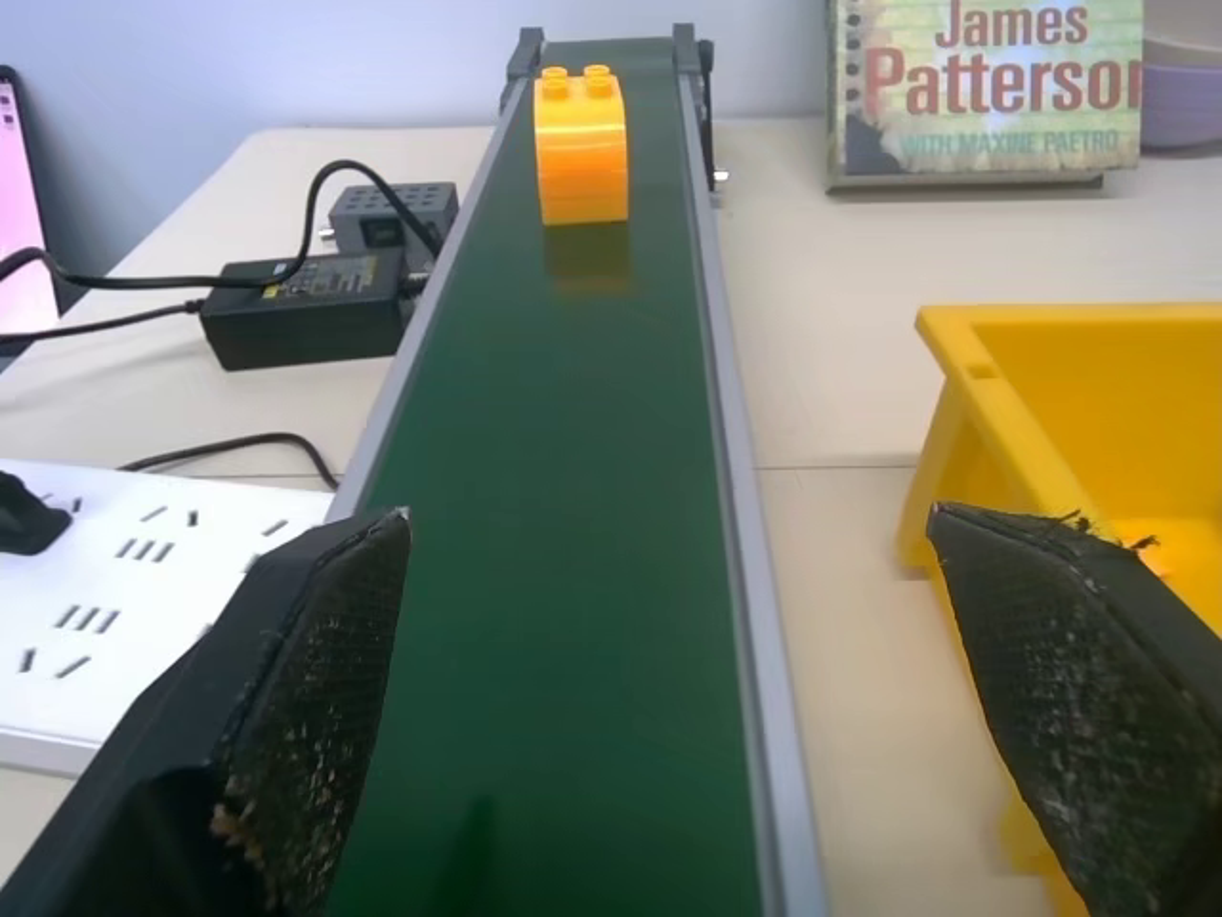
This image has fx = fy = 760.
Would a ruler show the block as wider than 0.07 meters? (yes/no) No.
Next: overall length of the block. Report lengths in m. 0.055
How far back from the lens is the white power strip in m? 0.207
